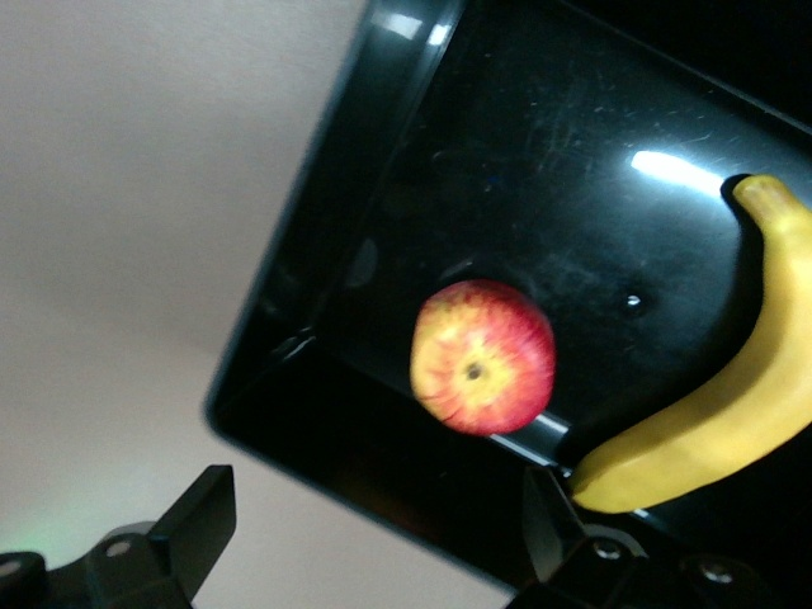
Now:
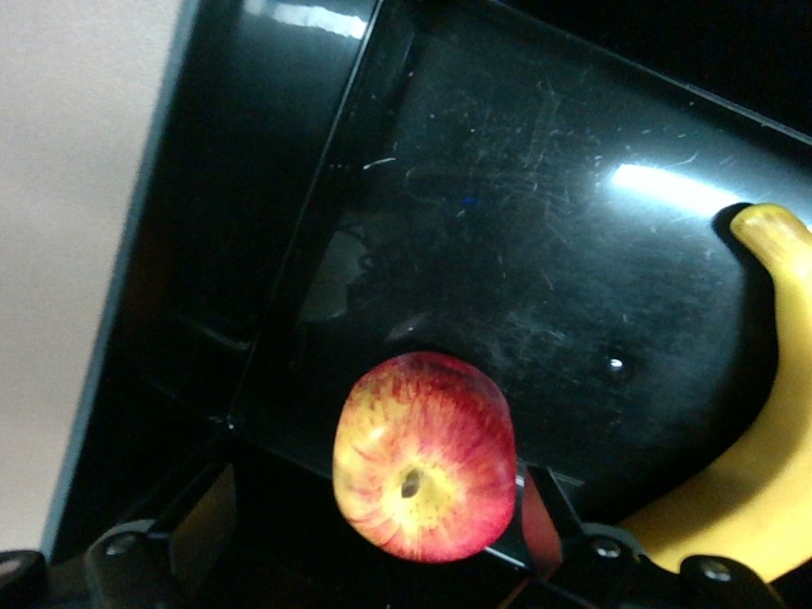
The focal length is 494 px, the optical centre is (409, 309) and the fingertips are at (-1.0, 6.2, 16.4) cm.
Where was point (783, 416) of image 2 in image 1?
[761, 344]
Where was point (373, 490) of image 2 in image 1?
[446, 372]
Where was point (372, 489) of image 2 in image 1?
[445, 371]
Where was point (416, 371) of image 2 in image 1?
[481, 288]
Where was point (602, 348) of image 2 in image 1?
[622, 286]
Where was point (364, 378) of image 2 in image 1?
[434, 297]
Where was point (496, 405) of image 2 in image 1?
[541, 317]
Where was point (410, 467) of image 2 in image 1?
[475, 357]
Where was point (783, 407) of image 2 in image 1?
[761, 337]
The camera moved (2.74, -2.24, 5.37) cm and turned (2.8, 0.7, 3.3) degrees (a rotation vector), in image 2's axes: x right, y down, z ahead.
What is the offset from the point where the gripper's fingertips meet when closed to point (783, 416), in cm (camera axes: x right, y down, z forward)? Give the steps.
In image 1: (761, 344)
Lens distortion: small
Corrected for the turn = (761, 344) rotated by (-2.8, -0.7, -3.3) degrees = (755, 348)
Parallax in y = 348 − 416 = -68 px
Pixels from centre = 348 − 309 = 39 px
Depth = (focal length × move down − pixels from centre × move ahead) / parallax = (494 × (-2.24) − 39 × 5.37) / (-68) = (-1106.56 − 209.43) / (-68) = -1315.99 / (-68) = 19.4 cm
Right of the camera ≈ 14.9 cm
Down from the camera ≈ 4.3 cm
Offset = (right, down, depth) − fingertips = (14.9, 4.3, 19.4) − (-1.0, 6.2, 16.4) = (15.9, -1.9, 3.0) cm
Is that point where the fingertips would close? no
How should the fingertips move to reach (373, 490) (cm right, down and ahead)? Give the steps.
In image 1: (446, 372)
Lens distortion: small
Corrected for the turn = (446, 372) rotated by (-2.8, -0.7, -3.3) degrees = (444, 395)
Parallax in y = 395 − 490 = -95 px
Pixels from centre = 395 − 309 = 86 px
Depth = (focal length × move down − pixels from centre × move ahead) / parallax = (494 × (-2.24) − 86 × 5.37) / (-95) = (-1106.56 − 461.82) / (-95) = -1568.38 / (-95) = 16.5 cm
Right of the camera = (x − centre x) × depth / focal length = (373 − 409) × 16.5 / 494 = -1.2 cm
Down from the camera = (y − centre y) × depth / focal length = (490 − 309) × 16.5 / 494 = 6.0 cm
Offset = (right, down, depth) − fingertips = (-1.2, 6.0, 16.5) − (-1.0, 6.2, 16.4) = (-0.2, -0.2, 0.1) cm
Is that point where the fingertips would close? yes
